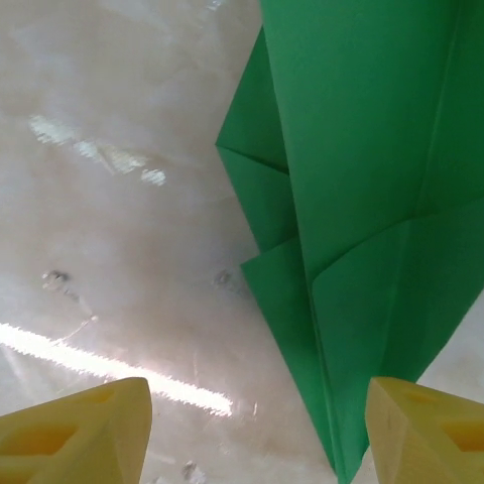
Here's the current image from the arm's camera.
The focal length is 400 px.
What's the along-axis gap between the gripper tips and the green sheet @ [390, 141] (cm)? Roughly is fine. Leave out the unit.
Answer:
5
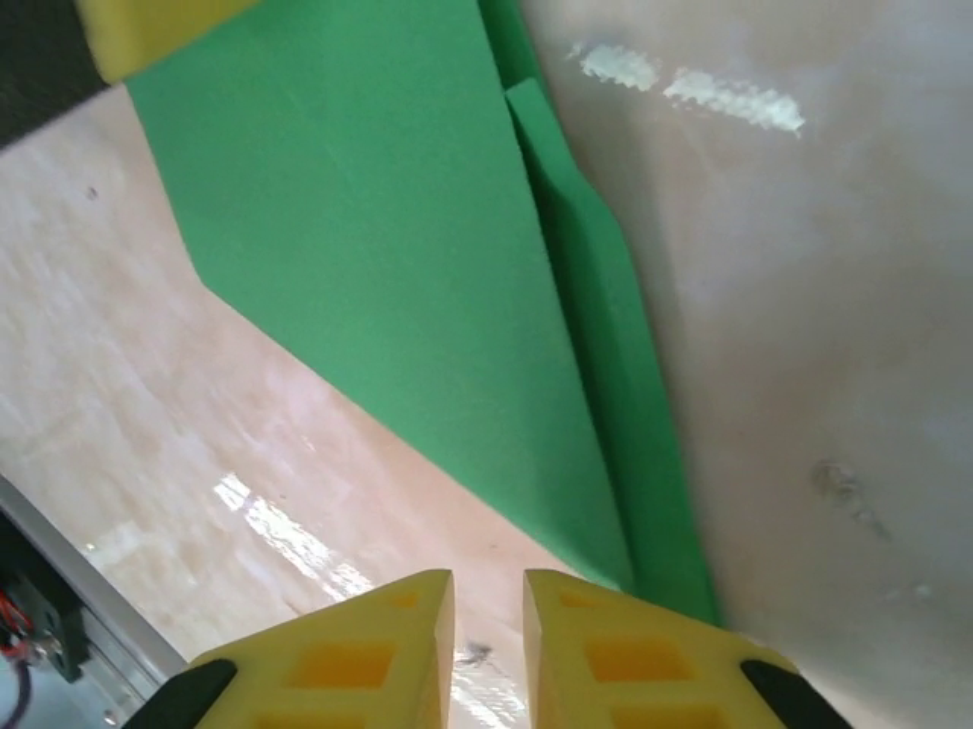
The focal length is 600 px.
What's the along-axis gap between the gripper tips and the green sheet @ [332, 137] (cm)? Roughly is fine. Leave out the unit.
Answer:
4
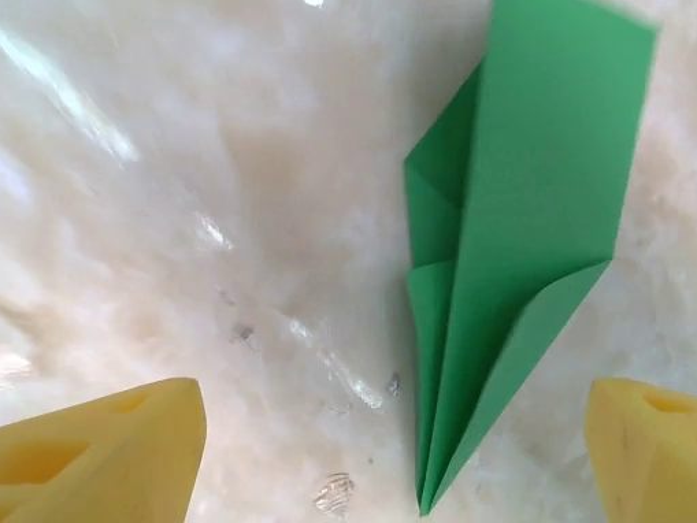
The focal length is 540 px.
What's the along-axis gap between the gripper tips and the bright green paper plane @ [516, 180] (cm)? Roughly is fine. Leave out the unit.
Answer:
10
